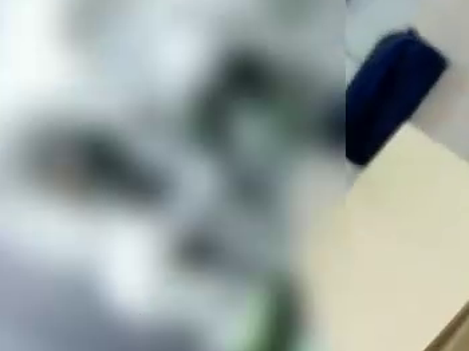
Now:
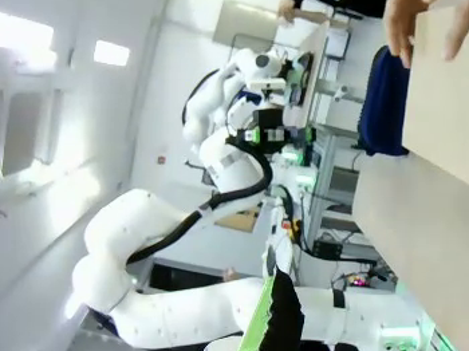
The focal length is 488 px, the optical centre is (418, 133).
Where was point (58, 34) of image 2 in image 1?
out of view
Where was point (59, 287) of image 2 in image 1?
out of view
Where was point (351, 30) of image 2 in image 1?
out of view
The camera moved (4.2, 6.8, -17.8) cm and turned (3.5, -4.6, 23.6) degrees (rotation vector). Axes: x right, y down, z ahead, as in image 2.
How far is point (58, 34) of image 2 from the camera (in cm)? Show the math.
Match in image 1: out of view, so can't triangulate
Estimated depth ≈ 255.3 cm
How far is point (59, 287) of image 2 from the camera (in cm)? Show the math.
Match in image 1: out of view, so can't triangulate
Estimated depth ≈ 299.9 cm
